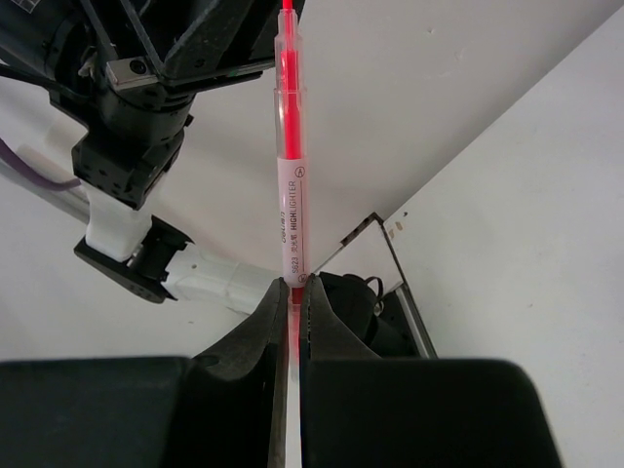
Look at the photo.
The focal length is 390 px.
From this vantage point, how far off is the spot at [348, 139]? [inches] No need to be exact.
26

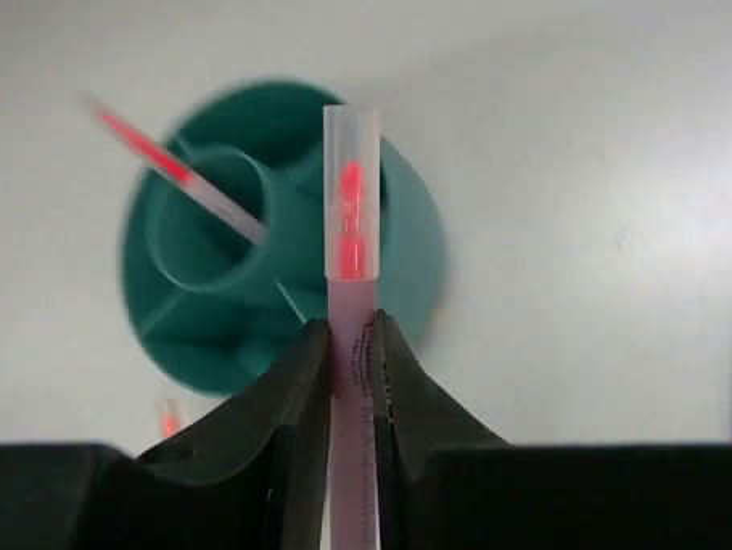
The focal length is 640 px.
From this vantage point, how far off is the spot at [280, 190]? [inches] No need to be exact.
10

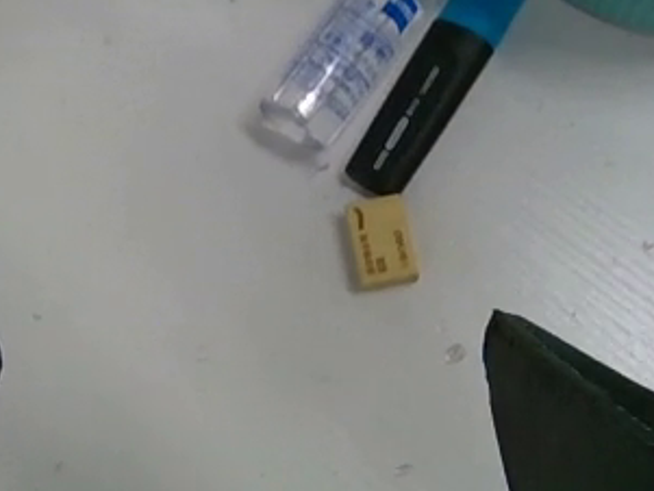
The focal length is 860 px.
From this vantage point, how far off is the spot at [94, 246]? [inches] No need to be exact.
13

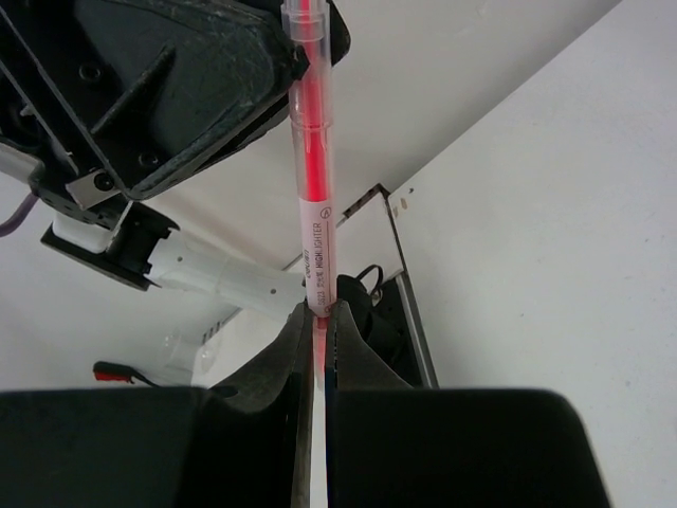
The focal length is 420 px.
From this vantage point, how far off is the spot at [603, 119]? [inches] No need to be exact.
18

